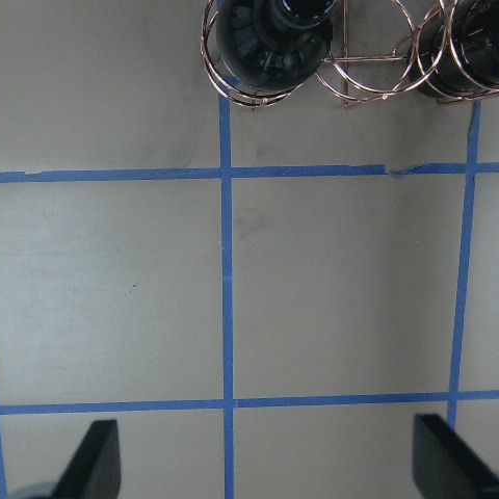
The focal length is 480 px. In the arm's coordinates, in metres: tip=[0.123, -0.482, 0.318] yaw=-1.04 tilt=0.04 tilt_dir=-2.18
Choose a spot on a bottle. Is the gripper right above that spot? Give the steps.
Bottle: at (273, 42)
Going straight down, the gripper lands at: (234, 266)
Error right in the picture ~ 0.018 m
Error up in the picture ~ 0.157 m
Picture right, in the arm's axes = (cos(yaw), sin(yaw)) = (cos(-1.04), sin(-1.04)) = (0.506, -0.862)
Picture up, in the arm's axes = (-sin(yaw), cos(yaw)) = (0.862, 0.506)
Move = error right * picture right + error up * picture up = 0.018 * (0.506, -0.862) + 0.157 * (0.862, 0.506) = (0.144, 0.064) m
New position = tip + move = (0.123, -0.482) + (0.144, 0.064) = (0.267, -0.418) m
Distance to move = sqrt(0.144**2 + 0.064**2) = 0.158 m
Lined up (within 0.02 m)? 0.158 >= 0.02, so no
